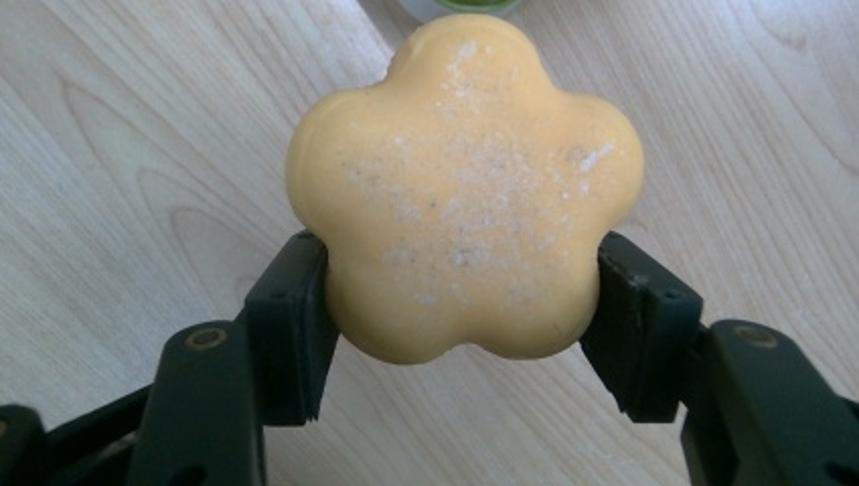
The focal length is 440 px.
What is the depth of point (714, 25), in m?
0.165
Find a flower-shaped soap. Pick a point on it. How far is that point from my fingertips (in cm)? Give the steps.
Where the fingertips would meet: pixel (463, 268), depth ~ 11.2 cm
Flower-shaped soap: pixel (466, 169), depth ~ 6.9 cm
Ahead = object depth - fingertip depth = 6.9 - 11.2 = -4.3 cm
Right of the fingertips ~ -0.3 cm
Down from the fingertips ~ -1.8 cm
Total distance = sqrt(ahead**2 + right**2 + down**2) = sqrt((-4.3)**2 + (-0.3)**2 + (-1.8)**2) = 4.7 cm
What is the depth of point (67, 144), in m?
0.132
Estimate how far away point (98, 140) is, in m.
0.133
